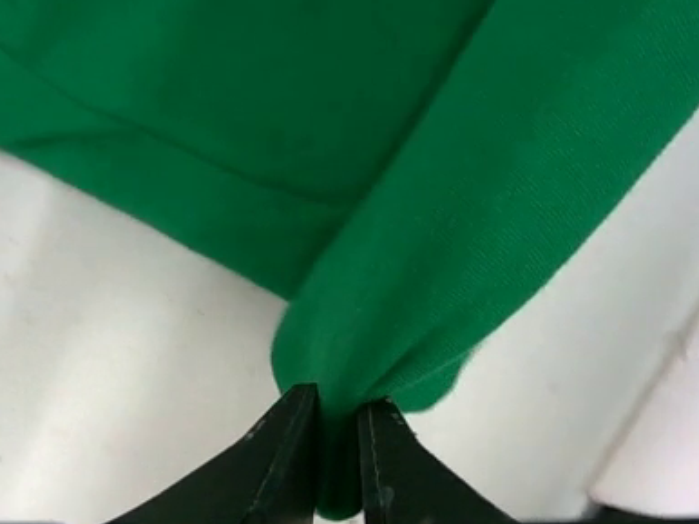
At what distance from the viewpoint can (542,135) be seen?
0.133 m

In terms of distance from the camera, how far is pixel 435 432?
1.036ft

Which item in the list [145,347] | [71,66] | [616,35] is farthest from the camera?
[145,347]

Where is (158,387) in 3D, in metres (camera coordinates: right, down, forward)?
(-0.076, 0.050, 0.279)

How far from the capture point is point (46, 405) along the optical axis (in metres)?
0.271

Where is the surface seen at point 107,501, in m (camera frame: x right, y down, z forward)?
(-0.102, 0.101, 0.290)

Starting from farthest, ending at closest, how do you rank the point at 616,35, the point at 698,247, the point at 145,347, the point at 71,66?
the point at 698,247 > the point at 145,347 > the point at 71,66 > the point at 616,35

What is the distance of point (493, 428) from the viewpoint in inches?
12.71

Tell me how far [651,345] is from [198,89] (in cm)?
23.2

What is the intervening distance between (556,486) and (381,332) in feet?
0.826

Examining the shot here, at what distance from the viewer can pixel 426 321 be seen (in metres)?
0.134

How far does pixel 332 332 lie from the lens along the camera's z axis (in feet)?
0.448

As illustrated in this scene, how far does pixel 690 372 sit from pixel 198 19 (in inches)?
10.50

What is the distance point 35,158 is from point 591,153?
18.6 cm

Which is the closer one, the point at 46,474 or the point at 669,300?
the point at 46,474

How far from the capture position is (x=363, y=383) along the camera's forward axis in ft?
0.437

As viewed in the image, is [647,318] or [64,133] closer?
[64,133]

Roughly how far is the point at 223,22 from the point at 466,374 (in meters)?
0.173

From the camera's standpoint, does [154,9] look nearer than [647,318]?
Yes

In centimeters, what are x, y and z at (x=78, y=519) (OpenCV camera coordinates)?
(-11.4, 10.8, 28.9)

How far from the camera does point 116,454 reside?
28.4cm

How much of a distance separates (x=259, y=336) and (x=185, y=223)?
0.055 m

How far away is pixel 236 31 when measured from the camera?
242 mm
